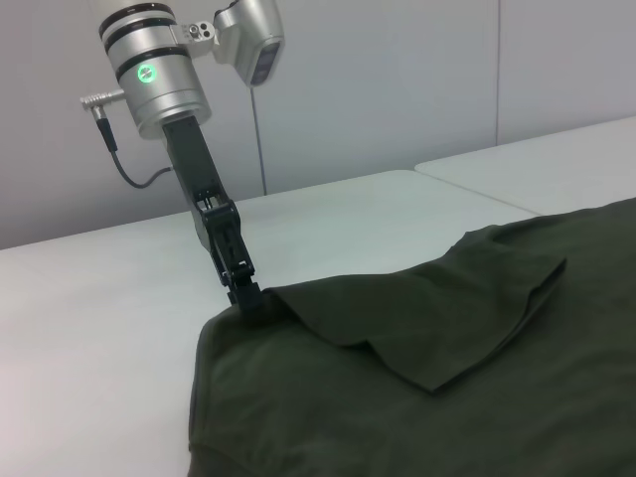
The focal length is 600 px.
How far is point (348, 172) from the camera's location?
0.918 metres

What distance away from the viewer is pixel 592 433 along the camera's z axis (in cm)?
32.1

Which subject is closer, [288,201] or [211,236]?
[211,236]

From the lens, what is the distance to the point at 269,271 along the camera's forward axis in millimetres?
567

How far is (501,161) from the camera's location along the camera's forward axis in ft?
2.862

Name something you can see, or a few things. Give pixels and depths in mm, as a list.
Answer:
- pale wall [378, 80]: 884 mm

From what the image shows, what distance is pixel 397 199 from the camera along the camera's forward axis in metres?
0.750

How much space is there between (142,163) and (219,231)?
416 millimetres

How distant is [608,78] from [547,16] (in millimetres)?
173

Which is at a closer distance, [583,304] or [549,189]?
[583,304]

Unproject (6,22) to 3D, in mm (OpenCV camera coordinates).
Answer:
(-363, -249, 694)

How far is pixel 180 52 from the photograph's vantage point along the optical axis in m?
0.449

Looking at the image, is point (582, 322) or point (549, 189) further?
point (549, 189)

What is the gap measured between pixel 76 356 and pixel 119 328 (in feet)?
0.140

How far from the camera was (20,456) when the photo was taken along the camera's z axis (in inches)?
13.74

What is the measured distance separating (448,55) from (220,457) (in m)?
0.744

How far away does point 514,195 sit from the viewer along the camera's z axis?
721mm

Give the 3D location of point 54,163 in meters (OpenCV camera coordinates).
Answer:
(-0.340, -0.096, 0.766)
